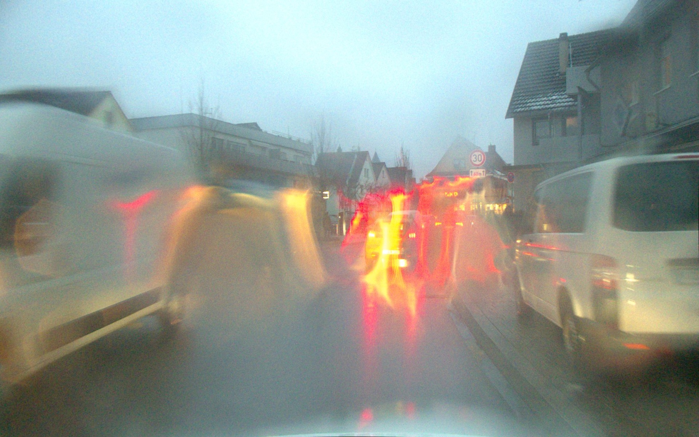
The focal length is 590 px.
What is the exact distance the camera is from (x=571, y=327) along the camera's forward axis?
597cm

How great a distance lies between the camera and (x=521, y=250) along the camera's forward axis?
8582mm

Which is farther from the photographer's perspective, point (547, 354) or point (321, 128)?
point (321, 128)

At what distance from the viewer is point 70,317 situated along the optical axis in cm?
511

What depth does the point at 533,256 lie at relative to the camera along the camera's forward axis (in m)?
7.75

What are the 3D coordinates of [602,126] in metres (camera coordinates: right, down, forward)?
(7.73, -2.64, 18.36)

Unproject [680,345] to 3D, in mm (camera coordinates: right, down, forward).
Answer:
(2616, 998, 4730)

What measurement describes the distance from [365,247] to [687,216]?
42.5 feet

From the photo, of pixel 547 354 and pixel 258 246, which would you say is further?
pixel 258 246

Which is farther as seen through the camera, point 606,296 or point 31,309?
point 606,296

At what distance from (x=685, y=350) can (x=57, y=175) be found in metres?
5.66

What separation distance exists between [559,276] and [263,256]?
59.0 ft

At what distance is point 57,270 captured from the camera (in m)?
4.93

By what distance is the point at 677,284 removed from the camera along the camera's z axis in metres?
4.84

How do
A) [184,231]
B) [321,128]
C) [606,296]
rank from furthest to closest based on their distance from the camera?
[321,128]
[184,231]
[606,296]

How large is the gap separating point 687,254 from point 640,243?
0.37 meters

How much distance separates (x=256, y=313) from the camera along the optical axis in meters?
9.09

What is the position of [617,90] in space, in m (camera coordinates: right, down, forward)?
(8.94, -4.04, 20.00)

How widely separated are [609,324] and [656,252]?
26.9 inches

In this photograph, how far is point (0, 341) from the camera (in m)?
4.33

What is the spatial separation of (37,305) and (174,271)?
329 cm

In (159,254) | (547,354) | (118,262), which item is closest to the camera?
(118,262)

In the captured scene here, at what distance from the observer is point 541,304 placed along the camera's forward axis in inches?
290
